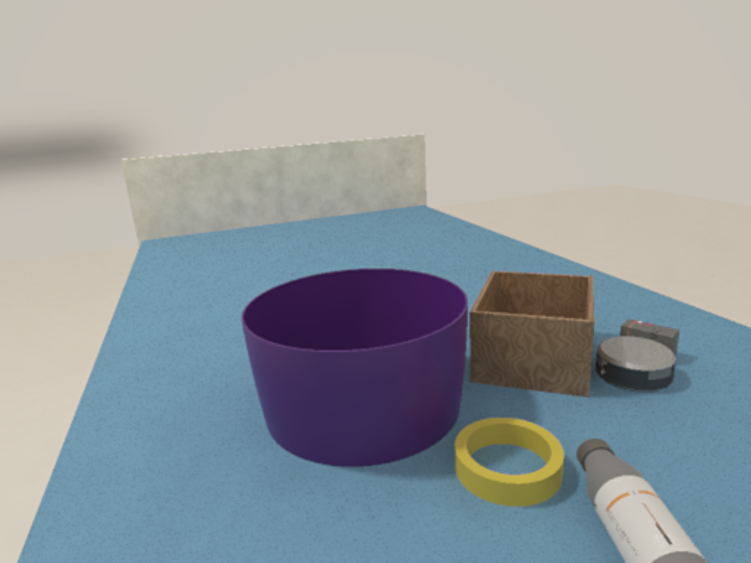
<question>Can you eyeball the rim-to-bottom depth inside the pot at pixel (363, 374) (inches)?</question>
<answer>4.9</answer>
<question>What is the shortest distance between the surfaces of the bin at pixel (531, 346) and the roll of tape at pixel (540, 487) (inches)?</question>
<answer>4.0</answer>
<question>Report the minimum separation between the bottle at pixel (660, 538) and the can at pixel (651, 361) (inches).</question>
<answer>6.1</answer>
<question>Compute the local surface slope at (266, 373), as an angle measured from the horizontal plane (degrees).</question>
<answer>86</answer>
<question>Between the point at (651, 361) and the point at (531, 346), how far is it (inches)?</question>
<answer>5.4</answer>
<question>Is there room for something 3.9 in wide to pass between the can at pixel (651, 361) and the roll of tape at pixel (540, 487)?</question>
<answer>Yes</answer>
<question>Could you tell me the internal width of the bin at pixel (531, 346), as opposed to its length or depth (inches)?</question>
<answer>4.9</answer>
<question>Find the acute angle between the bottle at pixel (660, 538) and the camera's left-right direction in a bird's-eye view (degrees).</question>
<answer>89</answer>
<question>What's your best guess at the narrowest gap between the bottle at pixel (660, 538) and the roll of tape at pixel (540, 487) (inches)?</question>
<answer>0.4</answer>
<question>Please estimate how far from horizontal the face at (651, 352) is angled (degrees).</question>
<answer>0</answer>
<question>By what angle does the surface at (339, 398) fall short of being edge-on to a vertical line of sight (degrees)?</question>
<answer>4</answer>
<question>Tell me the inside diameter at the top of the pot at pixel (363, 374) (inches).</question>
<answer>9.4</answer>
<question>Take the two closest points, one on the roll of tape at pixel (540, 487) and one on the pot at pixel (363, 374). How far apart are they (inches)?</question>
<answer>0.9</answer>
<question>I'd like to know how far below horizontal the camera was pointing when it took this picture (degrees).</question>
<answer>19</answer>
